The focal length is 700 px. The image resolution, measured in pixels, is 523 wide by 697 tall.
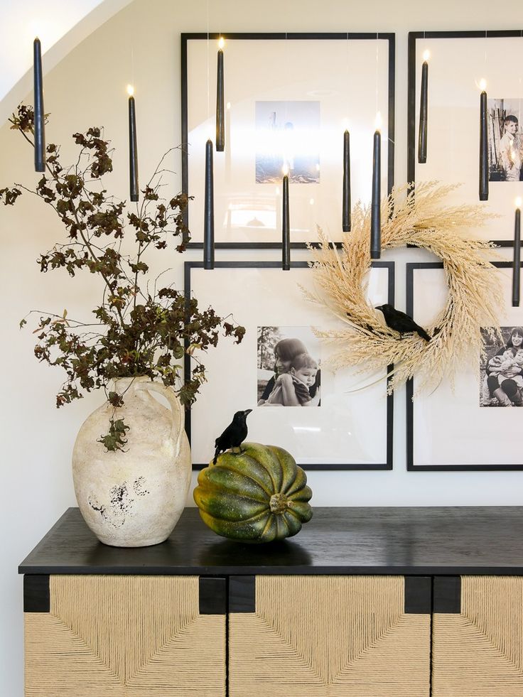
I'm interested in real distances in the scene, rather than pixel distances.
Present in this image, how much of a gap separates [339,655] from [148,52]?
163 centimetres

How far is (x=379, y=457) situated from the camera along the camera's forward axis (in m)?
1.98

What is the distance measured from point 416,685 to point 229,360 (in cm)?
94

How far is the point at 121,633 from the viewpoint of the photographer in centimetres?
146

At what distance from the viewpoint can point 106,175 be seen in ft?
6.48

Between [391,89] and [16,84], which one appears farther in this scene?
[391,89]

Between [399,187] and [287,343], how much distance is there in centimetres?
54

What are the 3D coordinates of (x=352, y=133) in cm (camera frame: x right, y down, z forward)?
(26, -61, 197)

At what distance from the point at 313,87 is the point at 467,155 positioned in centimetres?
47

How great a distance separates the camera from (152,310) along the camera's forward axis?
1559 millimetres

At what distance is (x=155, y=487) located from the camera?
154 centimetres

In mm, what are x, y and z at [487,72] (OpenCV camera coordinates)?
(631, -773, 1956)

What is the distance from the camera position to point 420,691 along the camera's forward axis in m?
1.46

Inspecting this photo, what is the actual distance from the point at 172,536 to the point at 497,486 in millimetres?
954

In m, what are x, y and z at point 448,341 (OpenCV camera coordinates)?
(0.51, -0.02, 1.90)

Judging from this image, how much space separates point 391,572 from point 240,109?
4.21ft

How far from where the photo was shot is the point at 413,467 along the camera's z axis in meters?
1.98

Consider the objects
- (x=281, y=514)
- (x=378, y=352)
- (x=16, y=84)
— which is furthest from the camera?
(x=378, y=352)

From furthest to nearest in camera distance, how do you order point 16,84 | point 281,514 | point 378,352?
point 378,352, point 281,514, point 16,84

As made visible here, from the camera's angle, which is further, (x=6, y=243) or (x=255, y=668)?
(x=6, y=243)

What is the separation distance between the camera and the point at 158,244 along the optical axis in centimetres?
178

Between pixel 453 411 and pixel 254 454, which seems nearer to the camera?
pixel 254 454

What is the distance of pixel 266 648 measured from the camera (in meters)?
1.46
